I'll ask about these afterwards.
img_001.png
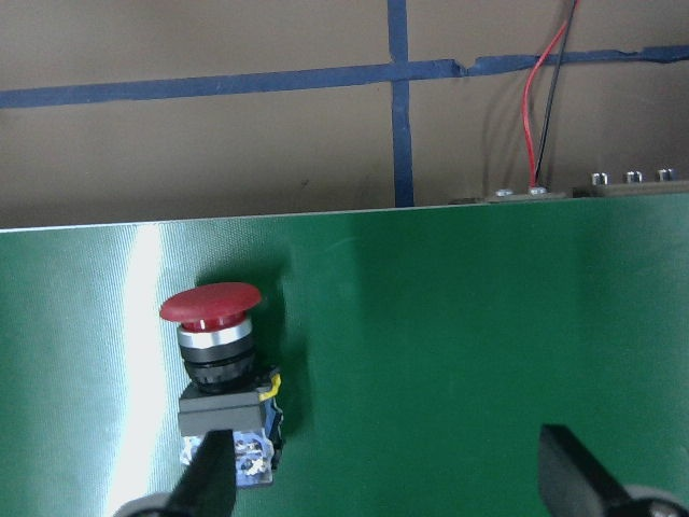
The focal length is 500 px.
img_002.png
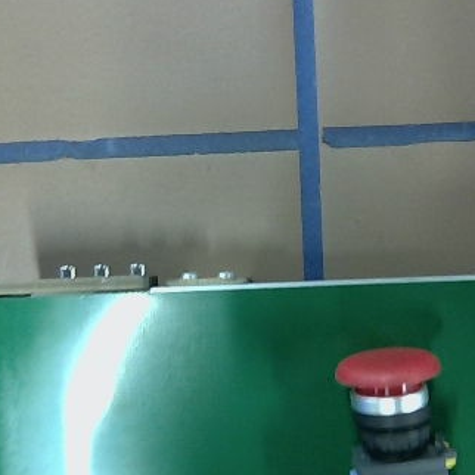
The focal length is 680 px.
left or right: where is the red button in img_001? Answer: Left
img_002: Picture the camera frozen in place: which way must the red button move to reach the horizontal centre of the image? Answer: Left
